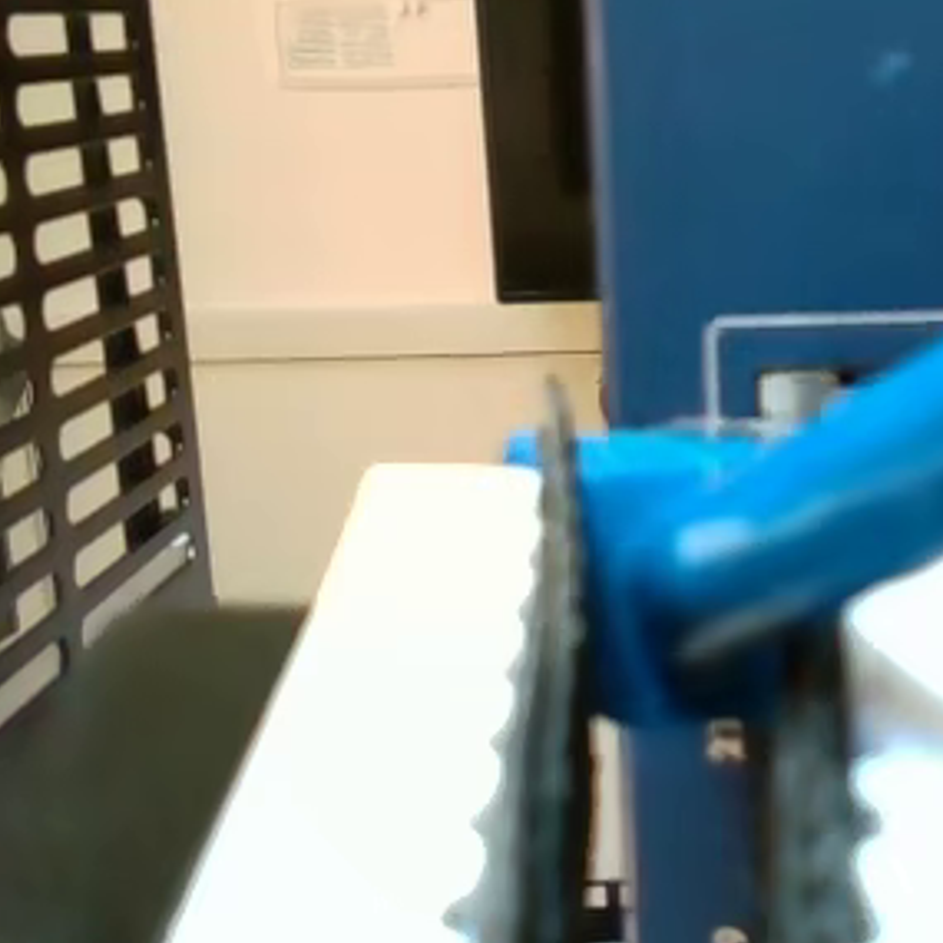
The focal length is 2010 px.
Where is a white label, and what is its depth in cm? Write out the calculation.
Location: (359, 38)
Edges: (276, 39), (474, 39)
Size in pixels = 474 - 276 = 198 px
Physical size ≈ 22.5 cm
Depth = focal length · physical size / size in pixels = 2010 · 22.5 / 198 = 228.4 cm
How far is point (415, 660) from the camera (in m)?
0.091
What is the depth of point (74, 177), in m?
0.451
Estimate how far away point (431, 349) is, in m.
2.340
